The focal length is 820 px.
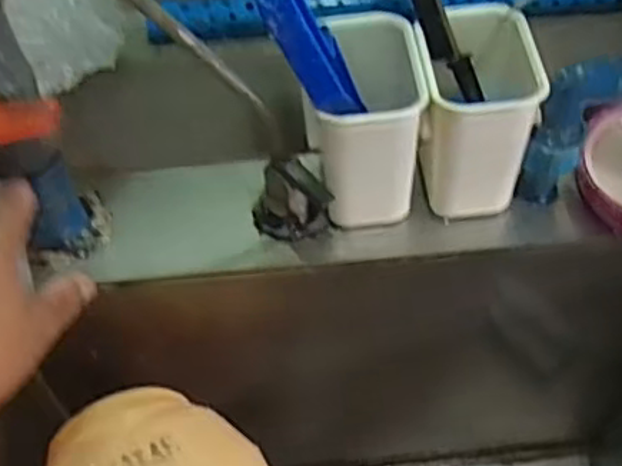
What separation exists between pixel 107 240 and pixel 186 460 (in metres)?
0.162

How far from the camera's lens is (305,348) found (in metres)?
0.865

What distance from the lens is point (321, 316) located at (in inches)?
34.31

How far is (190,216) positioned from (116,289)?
0.074m

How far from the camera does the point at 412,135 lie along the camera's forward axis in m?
0.517

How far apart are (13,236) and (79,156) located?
7.34 inches

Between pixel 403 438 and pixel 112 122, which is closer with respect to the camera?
pixel 112 122

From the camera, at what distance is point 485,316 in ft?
2.910

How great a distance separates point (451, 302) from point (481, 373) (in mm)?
84

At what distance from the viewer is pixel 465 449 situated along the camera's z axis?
85.0 centimetres

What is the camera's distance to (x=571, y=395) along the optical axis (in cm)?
85.6

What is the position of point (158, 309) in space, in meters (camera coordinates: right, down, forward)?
(-0.117, 0.060, 0.636)

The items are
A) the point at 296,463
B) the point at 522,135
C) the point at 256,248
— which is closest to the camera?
the point at 522,135

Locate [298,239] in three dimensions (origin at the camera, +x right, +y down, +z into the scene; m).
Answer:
(-0.008, 0.005, 0.571)

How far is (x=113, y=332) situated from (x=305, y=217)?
0.174 metres

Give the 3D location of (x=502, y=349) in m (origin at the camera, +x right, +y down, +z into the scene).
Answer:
(0.211, 0.128, 0.886)

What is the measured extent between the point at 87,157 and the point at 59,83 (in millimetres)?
68

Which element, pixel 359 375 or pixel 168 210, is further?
pixel 359 375

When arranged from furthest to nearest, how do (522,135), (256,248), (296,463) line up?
(296,463), (256,248), (522,135)

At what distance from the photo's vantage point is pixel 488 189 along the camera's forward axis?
0.552 m

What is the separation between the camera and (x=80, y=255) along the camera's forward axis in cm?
57.1

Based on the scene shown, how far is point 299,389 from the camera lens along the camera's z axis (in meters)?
0.858

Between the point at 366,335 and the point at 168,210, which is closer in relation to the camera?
the point at 168,210
